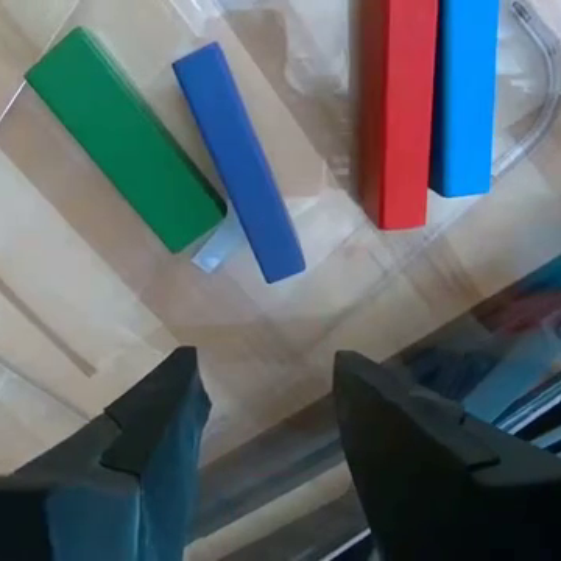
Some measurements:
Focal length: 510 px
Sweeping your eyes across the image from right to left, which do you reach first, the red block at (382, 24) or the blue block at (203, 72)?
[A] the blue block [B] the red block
[B]
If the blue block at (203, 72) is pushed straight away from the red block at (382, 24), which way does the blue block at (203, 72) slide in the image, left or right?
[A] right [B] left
[B]
